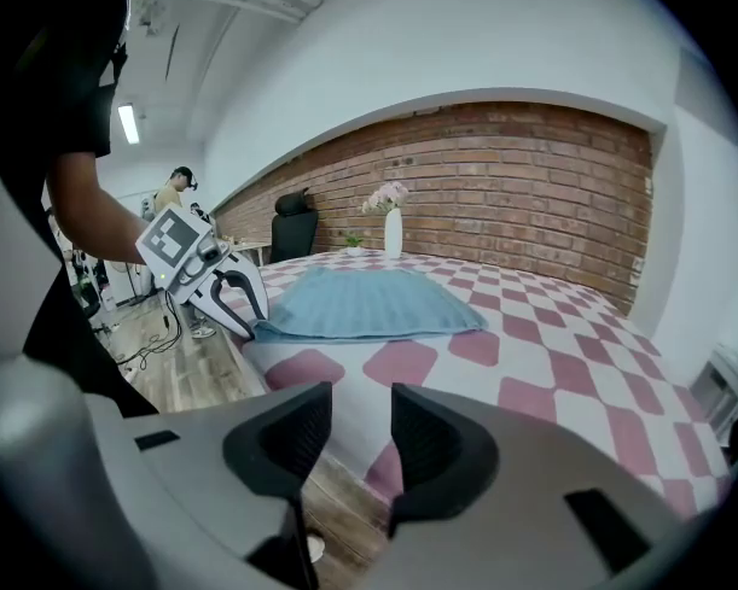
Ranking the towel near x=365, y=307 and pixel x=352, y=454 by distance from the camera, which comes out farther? The towel near x=365, y=307.
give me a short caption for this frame A person uses a handheld gripper on a blue towel lying on a checkered table beside a brick wall.
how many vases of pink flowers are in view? There is one vase of pink flowers.
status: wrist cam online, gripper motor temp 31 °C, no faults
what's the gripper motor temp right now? 31 °C
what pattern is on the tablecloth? pink and white checks
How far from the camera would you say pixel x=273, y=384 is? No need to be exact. 6 in.
